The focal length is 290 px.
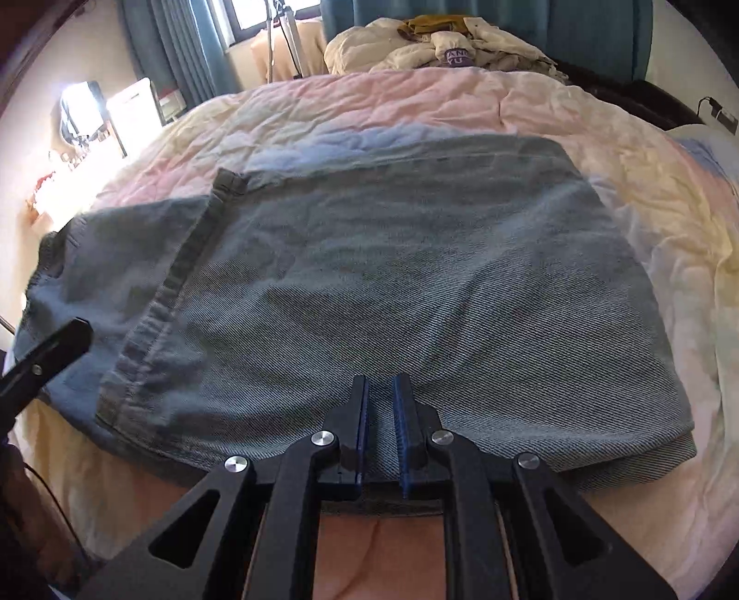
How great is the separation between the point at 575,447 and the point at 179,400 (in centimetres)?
17.8

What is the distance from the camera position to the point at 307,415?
11.3 centimetres

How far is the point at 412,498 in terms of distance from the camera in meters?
0.065

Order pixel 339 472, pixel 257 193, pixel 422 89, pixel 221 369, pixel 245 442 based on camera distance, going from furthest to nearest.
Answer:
pixel 422 89
pixel 257 193
pixel 221 369
pixel 245 442
pixel 339 472

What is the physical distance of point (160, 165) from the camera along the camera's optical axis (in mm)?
339

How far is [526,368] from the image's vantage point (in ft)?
0.338

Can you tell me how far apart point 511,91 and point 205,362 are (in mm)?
522

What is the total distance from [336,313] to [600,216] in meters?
0.167

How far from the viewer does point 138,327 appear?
0.426ft

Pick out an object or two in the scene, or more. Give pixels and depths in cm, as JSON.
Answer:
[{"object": "pastel quilt", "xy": [369, 105], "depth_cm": 33.6}, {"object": "jeans", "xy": [414, 276], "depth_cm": 13.8}]

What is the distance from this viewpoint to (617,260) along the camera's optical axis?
0.107 meters

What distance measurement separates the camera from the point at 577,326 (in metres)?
0.101

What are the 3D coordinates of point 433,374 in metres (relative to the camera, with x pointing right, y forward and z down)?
(0.024, 0.114, 0.027)

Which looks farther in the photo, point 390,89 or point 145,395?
point 390,89

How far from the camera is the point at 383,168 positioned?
0.174 m

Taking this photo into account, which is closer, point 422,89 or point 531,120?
point 531,120

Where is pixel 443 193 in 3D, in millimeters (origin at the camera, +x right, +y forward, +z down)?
(41, 158, -71)

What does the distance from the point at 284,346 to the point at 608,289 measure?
16.2 centimetres
